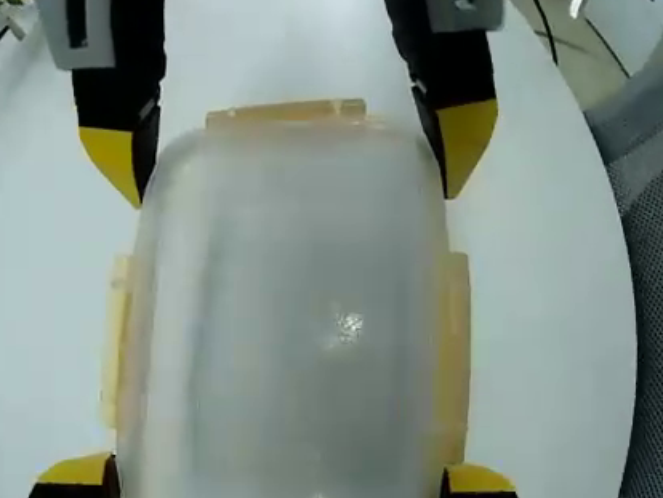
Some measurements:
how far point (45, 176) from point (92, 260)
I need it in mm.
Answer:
126
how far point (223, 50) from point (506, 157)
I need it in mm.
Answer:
232
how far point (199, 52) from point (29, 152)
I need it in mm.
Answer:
204
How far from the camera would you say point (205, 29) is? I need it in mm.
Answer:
262
